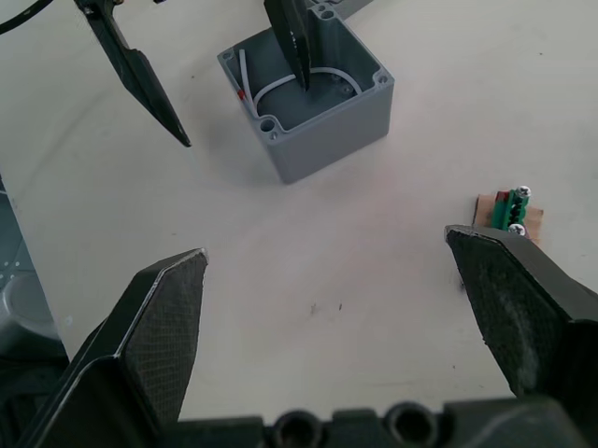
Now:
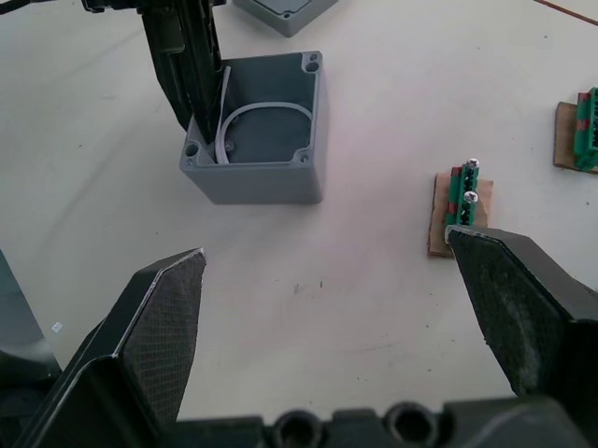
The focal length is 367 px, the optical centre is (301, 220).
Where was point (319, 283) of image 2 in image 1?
[338, 305]
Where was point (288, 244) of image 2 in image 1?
[309, 258]
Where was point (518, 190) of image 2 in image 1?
[571, 223]
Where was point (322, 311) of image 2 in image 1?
[339, 336]
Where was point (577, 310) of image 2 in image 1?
on the gripper
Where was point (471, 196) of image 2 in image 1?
[517, 229]
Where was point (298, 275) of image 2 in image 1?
[316, 294]
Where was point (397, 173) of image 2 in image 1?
[434, 190]
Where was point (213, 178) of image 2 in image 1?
moved
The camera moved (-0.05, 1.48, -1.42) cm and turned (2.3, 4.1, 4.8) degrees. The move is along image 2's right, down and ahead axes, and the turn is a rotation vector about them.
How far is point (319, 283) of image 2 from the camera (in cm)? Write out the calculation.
Same point in image 1: (338, 305)
Lens distortion: small
With the camera's turn undone = (338, 305) rotated by (-2.3, -4.1, -4.8) degrees = (320, 318)
Shift in y = 318 - 283 = 35 px
Pixels from centre = 318 - 220 = 98 px
Depth = (focal length * move down - pixels from centre * move ahead) / shift = (367 * 1.48 - 98 * (-1.42)) / 35 = (543.16 - (-139.16)) / 35 = 682.32 / 35 = 19.5 cm
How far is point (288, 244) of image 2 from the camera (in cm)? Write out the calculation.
Same point in image 1: (309, 258)
Lens distortion: small
With the camera's turn undone = (309, 258) rotated by (-2.3, -4.1, -4.8) degrees = (287, 273)
Shift in y = 273 - 244 = 29 px
Pixels from centre = 273 - 220 = 53 px
Depth = (focal length * move down - pixels from centre * move ahead) / shift = (367 * 1.48 - 53 * (-1.42)) / 29 = (543.16 - (-75.26)) / 29 = 618.42 / 29 = 21.3 cm
